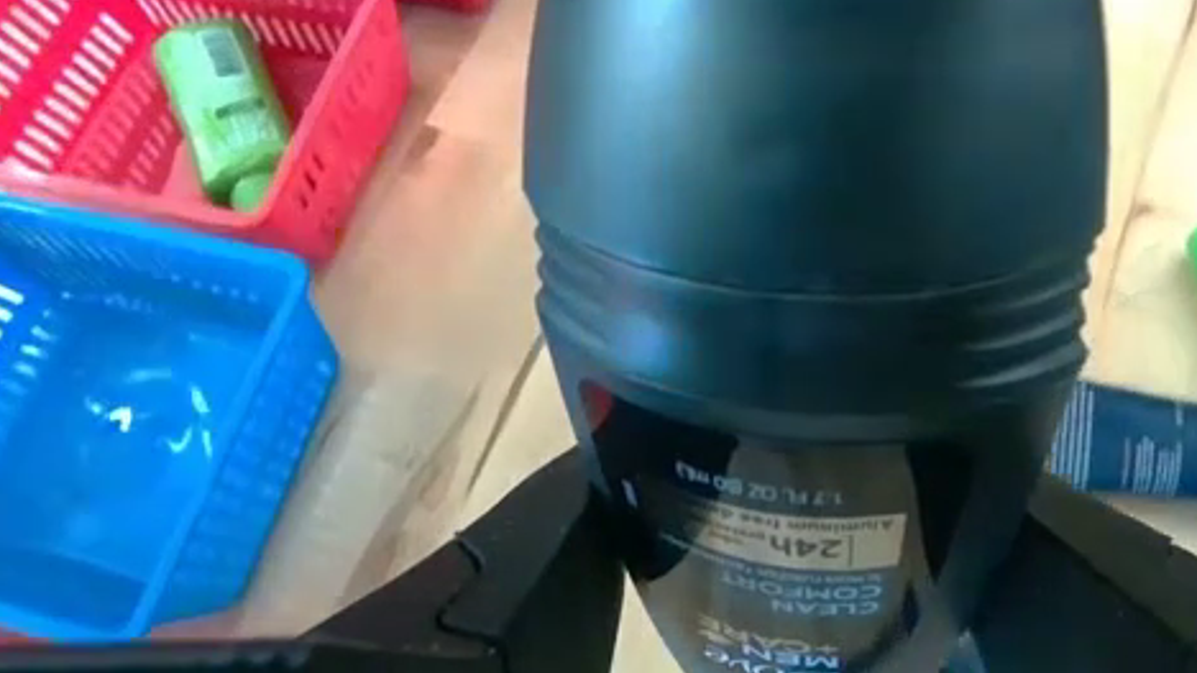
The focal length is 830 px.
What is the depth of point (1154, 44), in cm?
32.2
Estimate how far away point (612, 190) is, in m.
0.065
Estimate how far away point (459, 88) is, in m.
0.334
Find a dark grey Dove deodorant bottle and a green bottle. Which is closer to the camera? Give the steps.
Dark grey Dove deodorant bottle: at (809, 244), depth ~ 6.1 cm
Green bottle: at (218, 101), depth ~ 30.8 cm
Compare the depths: 6.1 < 30.8
Answer: dark grey Dove deodorant bottle
